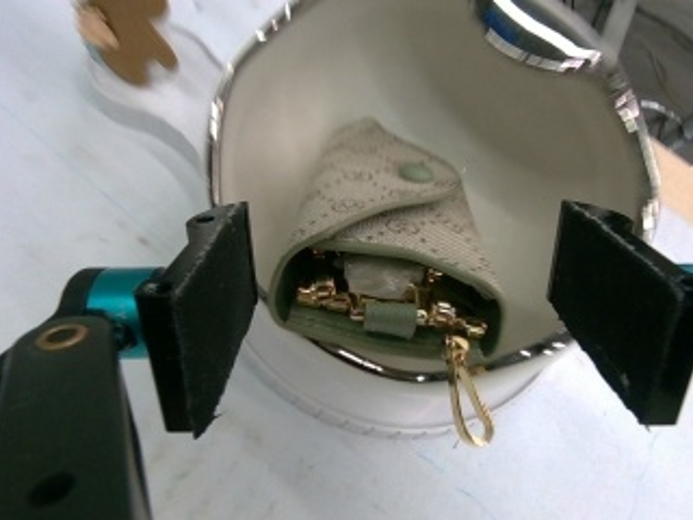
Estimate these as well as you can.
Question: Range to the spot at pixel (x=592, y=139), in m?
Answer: 0.132

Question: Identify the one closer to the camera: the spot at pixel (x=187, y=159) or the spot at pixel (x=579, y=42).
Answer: spot at pixel (x=579, y=42)

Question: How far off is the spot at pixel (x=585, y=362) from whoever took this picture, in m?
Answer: 0.213

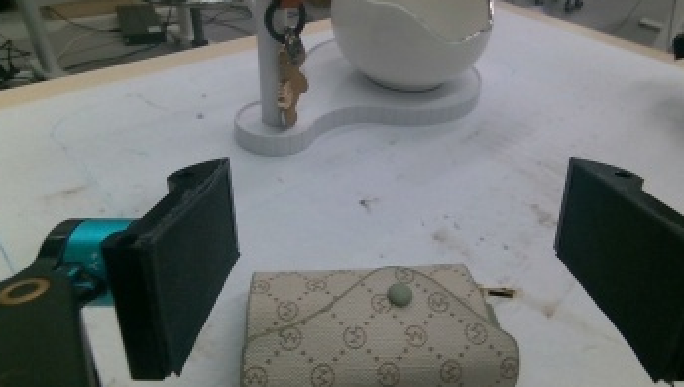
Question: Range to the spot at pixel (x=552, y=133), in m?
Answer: 0.357

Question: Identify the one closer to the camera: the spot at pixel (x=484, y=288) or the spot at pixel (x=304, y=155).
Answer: spot at pixel (x=484, y=288)

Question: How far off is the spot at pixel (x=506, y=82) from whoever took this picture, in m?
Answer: 0.434

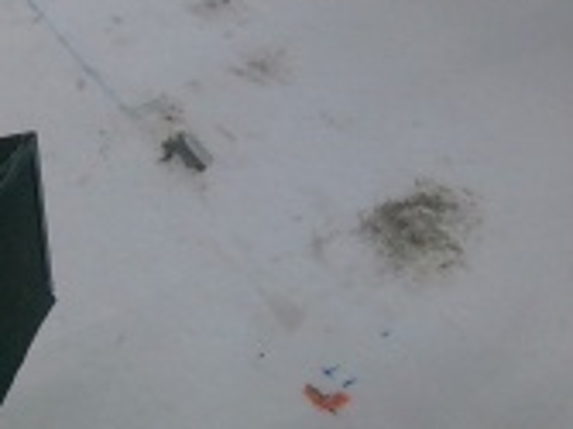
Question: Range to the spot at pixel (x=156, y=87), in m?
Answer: 0.224

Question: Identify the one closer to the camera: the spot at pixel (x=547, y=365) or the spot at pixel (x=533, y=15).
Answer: spot at pixel (x=547, y=365)

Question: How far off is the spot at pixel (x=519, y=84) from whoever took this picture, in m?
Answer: 0.231

